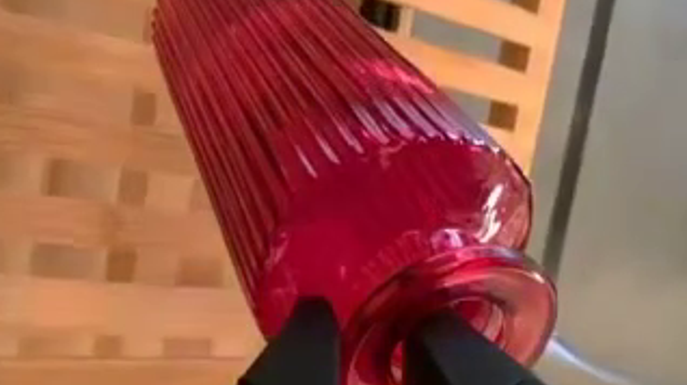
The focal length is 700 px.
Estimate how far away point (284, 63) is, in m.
0.135
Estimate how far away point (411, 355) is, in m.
0.088
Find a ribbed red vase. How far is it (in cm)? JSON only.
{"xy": [370, 193], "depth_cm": 10.5}
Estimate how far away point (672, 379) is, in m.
2.314
